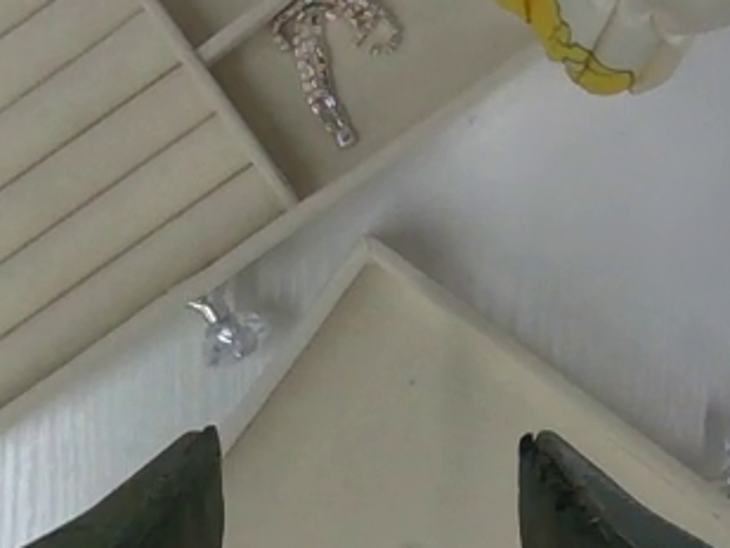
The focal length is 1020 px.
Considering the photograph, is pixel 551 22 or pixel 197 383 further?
pixel 197 383

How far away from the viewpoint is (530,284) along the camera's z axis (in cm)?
27.0

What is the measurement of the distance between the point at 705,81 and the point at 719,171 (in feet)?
0.078

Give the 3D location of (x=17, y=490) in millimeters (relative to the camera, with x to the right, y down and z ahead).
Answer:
(-92, 58, 270)

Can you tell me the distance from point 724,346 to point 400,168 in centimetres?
9.8

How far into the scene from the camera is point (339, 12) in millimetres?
267

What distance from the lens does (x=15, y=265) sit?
266mm

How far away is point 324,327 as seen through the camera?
0.265 meters

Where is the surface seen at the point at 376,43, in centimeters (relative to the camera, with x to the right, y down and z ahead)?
(0.3, -5.9, 26.7)

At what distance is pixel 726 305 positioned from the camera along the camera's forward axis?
271mm

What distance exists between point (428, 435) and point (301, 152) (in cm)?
8.1

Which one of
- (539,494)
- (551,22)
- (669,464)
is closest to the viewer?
(539,494)

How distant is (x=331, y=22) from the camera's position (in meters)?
0.267

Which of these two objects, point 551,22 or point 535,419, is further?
point 535,419

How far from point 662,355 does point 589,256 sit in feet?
0.109

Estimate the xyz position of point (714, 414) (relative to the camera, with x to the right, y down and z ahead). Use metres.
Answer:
(0.094, 0.038, 0.271)

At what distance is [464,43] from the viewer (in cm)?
26.8

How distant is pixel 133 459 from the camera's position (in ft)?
0.885

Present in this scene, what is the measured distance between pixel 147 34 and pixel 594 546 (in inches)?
7.99

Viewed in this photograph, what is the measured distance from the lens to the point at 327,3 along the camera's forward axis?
0.266m

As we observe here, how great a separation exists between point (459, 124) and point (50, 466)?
0.461 feet

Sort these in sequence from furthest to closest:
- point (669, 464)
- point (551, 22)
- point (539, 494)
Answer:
point (669, 464) > point (551, 22) > point (539, 494)

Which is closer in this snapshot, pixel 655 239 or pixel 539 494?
pixel 539 494
